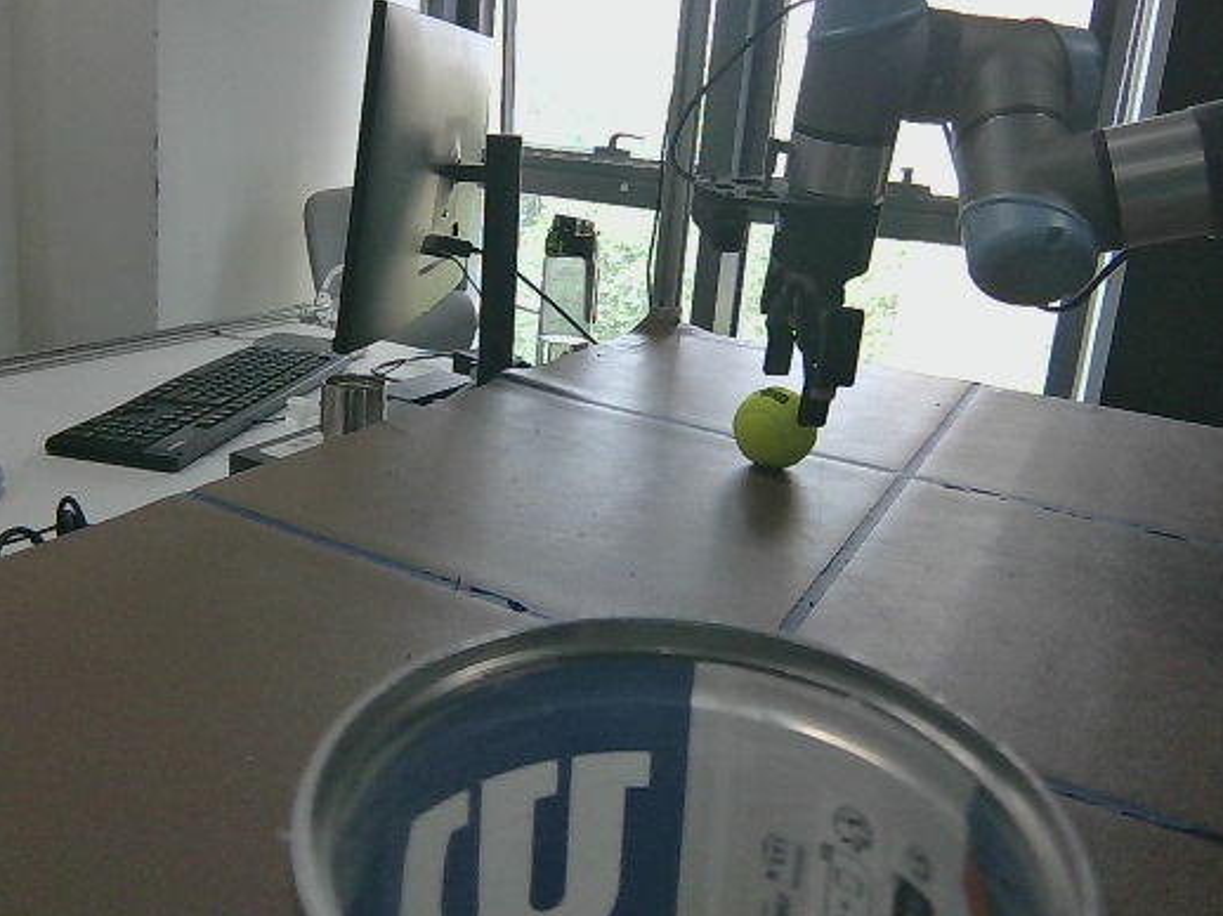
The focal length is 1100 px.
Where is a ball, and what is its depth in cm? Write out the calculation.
Pixel: (768, 435)
Edges: (756, 393), (790, 466)
Span in the image = √((790 - 756)² + (466 - 393)²) = 81 px
True span ≈ 6.3 cm
Depth = focal length × true span / span in the image = 1100 × 6.3 / 81 = 85.6 cm
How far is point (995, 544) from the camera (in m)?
0.776
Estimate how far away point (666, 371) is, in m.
1.181
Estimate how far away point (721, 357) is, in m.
1.278
